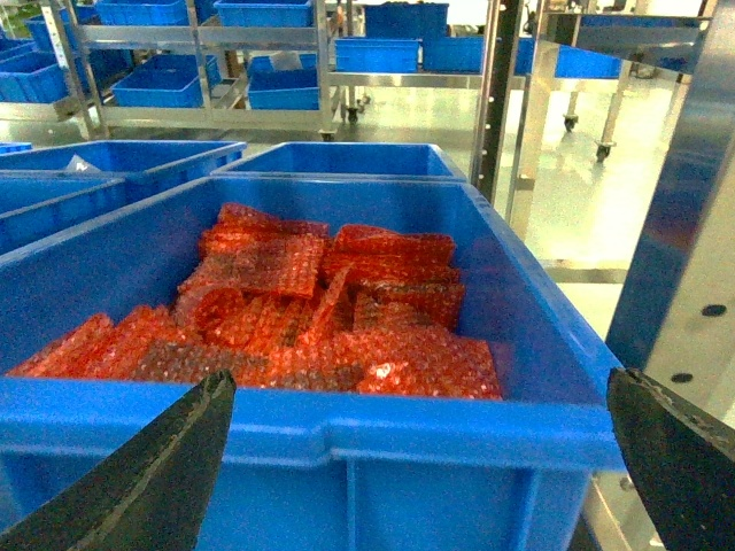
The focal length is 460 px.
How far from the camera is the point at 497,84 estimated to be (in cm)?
79.0

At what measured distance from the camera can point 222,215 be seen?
0.564m

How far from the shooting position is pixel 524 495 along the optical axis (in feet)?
0.567

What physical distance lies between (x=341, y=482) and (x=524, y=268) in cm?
18.1

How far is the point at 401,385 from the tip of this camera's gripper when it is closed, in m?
0.190

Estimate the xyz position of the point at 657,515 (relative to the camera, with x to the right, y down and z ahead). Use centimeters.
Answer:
(5.2, 4.3, 8.5)

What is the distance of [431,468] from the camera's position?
0.553 feet

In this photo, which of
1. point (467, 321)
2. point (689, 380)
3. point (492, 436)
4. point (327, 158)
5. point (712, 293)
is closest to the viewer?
point (492, 436)

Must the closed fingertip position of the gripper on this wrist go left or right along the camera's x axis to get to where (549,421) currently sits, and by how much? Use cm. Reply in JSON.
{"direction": "right", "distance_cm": 5.0}

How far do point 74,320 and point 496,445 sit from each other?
1.052 feet

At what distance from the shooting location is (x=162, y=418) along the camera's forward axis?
3.19 inches

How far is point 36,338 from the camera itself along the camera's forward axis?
303mm

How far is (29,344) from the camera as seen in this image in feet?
0.975

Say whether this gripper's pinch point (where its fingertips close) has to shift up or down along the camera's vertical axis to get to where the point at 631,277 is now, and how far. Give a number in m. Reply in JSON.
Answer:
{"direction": "up", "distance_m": 0.028}

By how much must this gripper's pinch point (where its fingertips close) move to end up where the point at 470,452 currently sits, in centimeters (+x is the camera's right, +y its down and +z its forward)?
(2.3, 3.3, 5.3)

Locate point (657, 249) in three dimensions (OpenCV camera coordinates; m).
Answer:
(0.159, -0.021, 0.258)

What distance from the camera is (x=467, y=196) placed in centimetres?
51.6

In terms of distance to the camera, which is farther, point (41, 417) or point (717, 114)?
point (717, 114)

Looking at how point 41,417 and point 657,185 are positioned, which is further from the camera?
point 657,185

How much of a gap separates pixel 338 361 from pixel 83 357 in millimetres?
165

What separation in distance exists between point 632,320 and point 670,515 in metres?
0.230

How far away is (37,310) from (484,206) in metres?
0.383

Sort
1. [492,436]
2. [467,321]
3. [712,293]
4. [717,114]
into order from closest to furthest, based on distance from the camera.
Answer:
[492,436]
[717,114]
[712,293]
[467,321]

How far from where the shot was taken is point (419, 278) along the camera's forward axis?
50.0 centimetres

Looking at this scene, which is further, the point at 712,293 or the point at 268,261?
the point at 268,261

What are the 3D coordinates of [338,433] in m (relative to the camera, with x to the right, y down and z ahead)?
(-0.012, 0.049, 0.154)

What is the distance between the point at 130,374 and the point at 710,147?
335 millimetres
